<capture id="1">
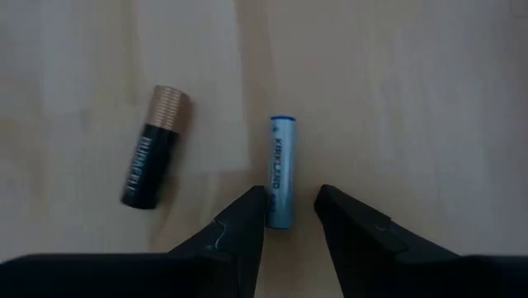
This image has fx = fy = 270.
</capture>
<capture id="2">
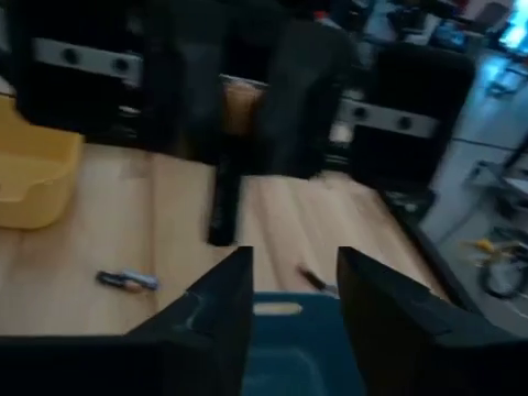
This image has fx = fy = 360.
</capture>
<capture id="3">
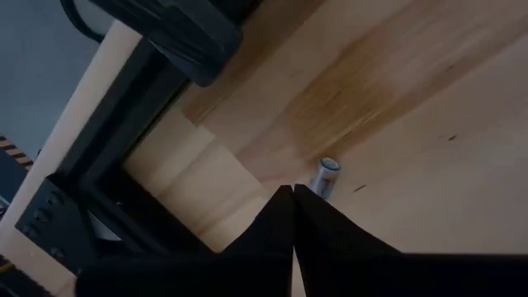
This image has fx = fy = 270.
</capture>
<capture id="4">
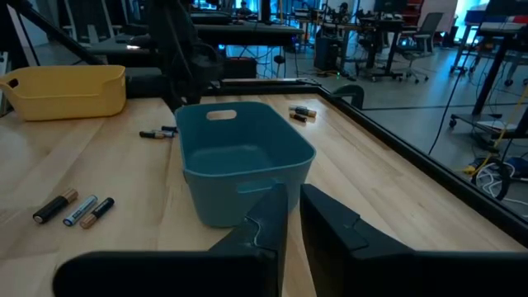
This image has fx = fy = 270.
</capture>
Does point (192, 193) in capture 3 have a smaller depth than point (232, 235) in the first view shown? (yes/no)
No
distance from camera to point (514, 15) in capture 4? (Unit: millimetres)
~2455 millimeters
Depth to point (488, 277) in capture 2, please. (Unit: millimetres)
~1925 millimeters
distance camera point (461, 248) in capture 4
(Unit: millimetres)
~287 millimeters
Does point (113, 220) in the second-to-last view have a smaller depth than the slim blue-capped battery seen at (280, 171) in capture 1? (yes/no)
No
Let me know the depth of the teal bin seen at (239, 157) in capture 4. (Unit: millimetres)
~429 millimeters
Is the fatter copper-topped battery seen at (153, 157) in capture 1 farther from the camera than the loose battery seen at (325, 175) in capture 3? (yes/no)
No
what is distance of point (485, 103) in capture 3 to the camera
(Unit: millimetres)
~93 millimeters
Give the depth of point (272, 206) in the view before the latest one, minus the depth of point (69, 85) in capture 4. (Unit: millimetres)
-493 millimeters
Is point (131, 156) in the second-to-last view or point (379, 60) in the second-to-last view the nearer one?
Point (379, 60) in the second-to-last view
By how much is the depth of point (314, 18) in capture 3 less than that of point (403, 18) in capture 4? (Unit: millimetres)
4514 millimeters
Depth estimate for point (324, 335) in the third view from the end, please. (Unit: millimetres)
~338 millimeters
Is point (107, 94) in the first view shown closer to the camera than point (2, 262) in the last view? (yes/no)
Yes
